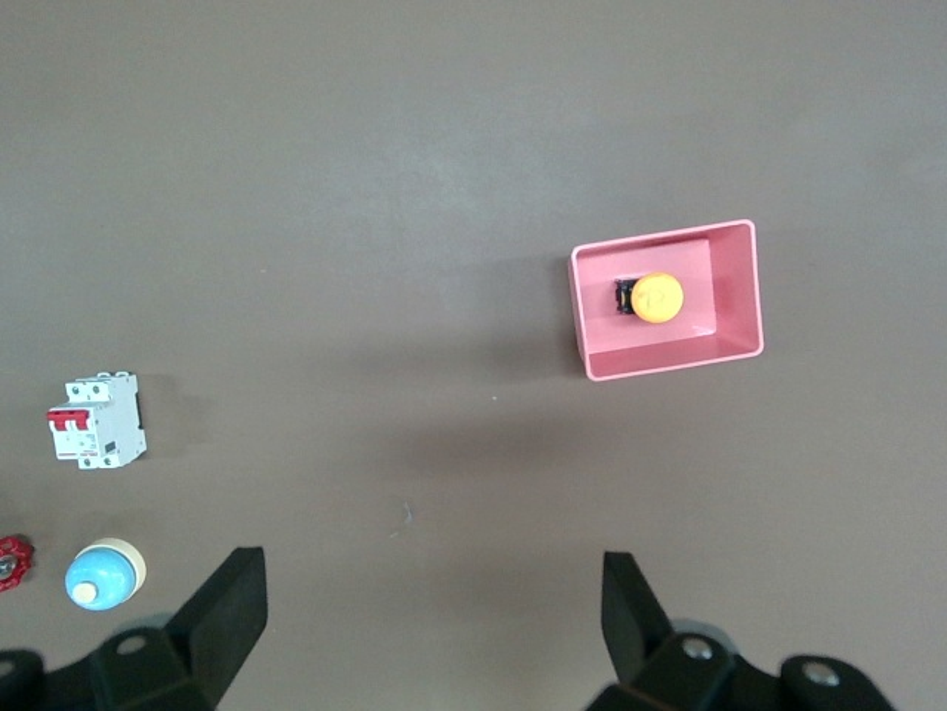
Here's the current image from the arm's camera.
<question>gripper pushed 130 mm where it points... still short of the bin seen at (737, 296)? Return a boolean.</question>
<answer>true</answer>
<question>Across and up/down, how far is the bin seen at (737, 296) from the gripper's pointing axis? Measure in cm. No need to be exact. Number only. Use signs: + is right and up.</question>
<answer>(23, 7)</answer>
